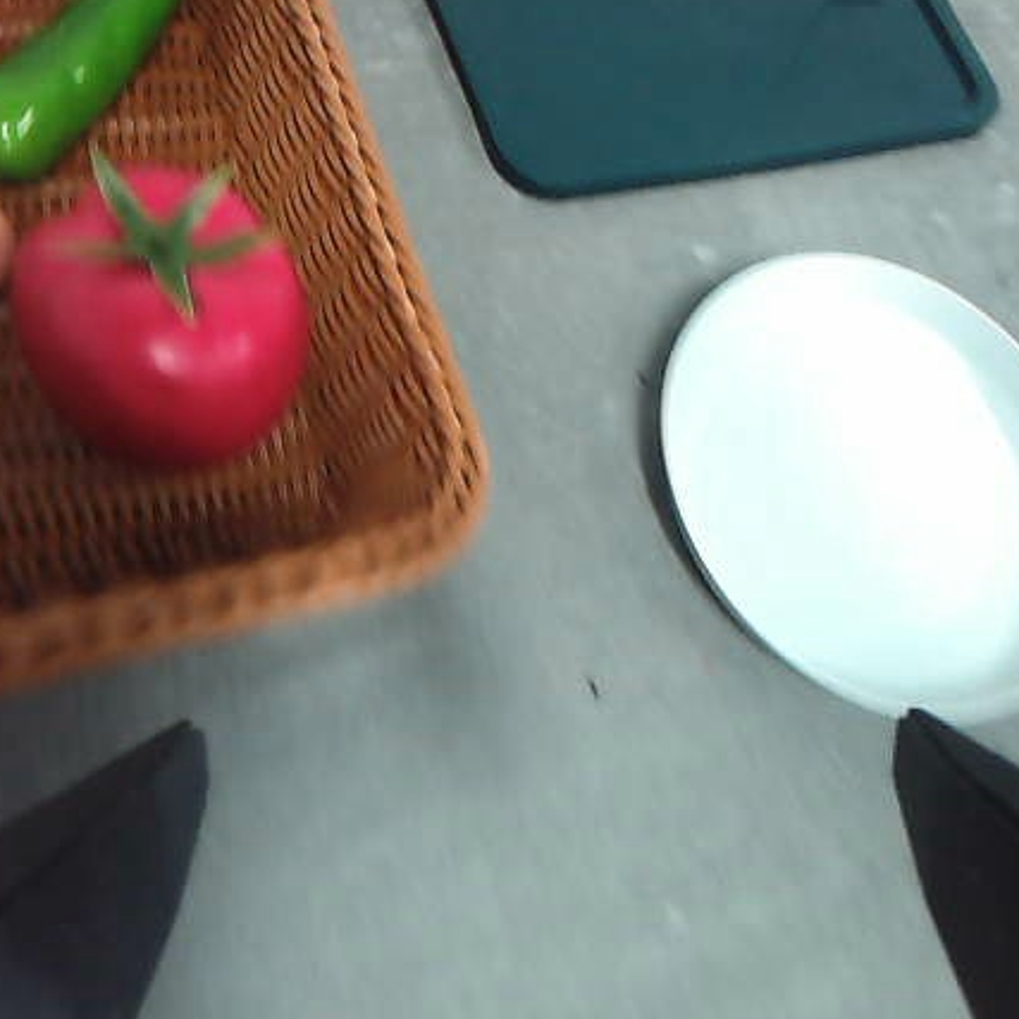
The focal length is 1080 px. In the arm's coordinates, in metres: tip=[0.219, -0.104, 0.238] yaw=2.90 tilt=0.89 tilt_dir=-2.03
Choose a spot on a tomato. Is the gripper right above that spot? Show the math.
Tomato: pixel (158, 342)
Going straight down, the gripper lands at: (366, 950)
Gap right in the picture ≈ -0.072 m
Gap up in the picture ≈ 0.134 m
Picture right, in the arm's axes = (cos(yaw), sin(yaw)) = (cos(2.90), sin(2.90)) = (-0.971, 0.239)
Picture up, in the arm's axes = (-sin(yaw), cos(yaw)) = (-0.239, -0.971)
Move = gap right × picture right + gap up × picture up = -0.072 × (-0.971, 0.239) + 0.134 × (-0.239, -0.971) = (0.038, -0.147) m
Target = tip + move = (0.219, -0.104) + (0.038, -0.147) = (0.257, -0.251) m
Length of the move = √(0.038² + (-0.147)²) = 0.152 m
Lined up (within 0.02 m)? 0.152 ≥ 0.02, so no
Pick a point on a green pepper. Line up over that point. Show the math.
Green pepper: pixel (84, 51)
Going straight down, the gripper lands at: (366, 950)
Gap right in the picture ≈ -0.115 m
Gap up in the picture ≈ 0.259 m
Picture right, in the arm's axes = (cos(yaw), sin(yaw)) = (cos(2.90), sin(2.90)) = (-0.971, 0.239)
Picture up, in the arm's axes = (-sin(yaw), cos(yaw)) = (-0.239, -0.971)
Move = gap right × picture right + gap up × picture up = -0.115 × (-0.971, 0.239) + 0.259 × (-0.239, -0.971) = (0.050, -0.279) m
Target = tip + move = (0.219, -0.104) + (0.050, -0.279) = (0.269, -0.383) m
Length of the move = √(0.050² + (-0.279)²) = 0.283 m
Lined up already (within 0.02 m)? 0.283 ≥ 0.02, so no
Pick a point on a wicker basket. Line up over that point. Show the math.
Wicker basket: pixel (385, 306)
Going straight down, the gripper lands at: (366, 950)
Gap right in the picture ≈ -0.014 m
Gap up in the picture ≈ 0.172 m
Picture right, in the arm's axes = (cos(yaw), sin(yaw)) = (cos(2.90), sin(2.90)) = (-0.971, 0.239)
Picture up, in the arm's axes = (-sin(yaw), cos(yaw)) = (-0.239, -0.971)
Move = gap right × picture right + gap up × picture up = -0.014 × (-0.971, 0.239) + 0.172 × (-0.239, -0.971) = (-0.028, -0.170) m
Target = tip + move = (0.219, -0.104) + (-0.028, -0.170) = (0.191, -0.274) m
Length of the move = √((-0.028)² + (-0.170)²) = 0.172 m
Lined up already (within 0.02 m)? 0.172 ≥ 0.02, so no
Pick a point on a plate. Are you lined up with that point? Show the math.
Plate: pixel (886, 485)
Going straight down, the gripper lands at: (366, 950)
Gap right in the picture ≈ 0.189 m
Gap up in the picture ≈ 0.170 m
Picture right, in the arm's axes = (cos(yaw), sin(yaw)) = (cos(2.90), sin(2.90)) = (-0.971, 0.239)
Picture up, in the arm's axes = (-sin(yaw), cos(yaw)) = (-0.239, -0.971)
Move = gap right × picture right + gap up × picture up = 0.189 × (-0.971, 0.239) + 0.170 × (-0.239, -0.971) = (-0.224, -0.120) m
Target = tip + move = (0.219, -0.104) + (-0.224, -0.120) = (-0.005, -0.224) m
Length of the move = √((-0.224)² + (-0.120)²) = 0.254 m
Lined up (within 0.02 m)? 0.254 ≥ 0.02, so no
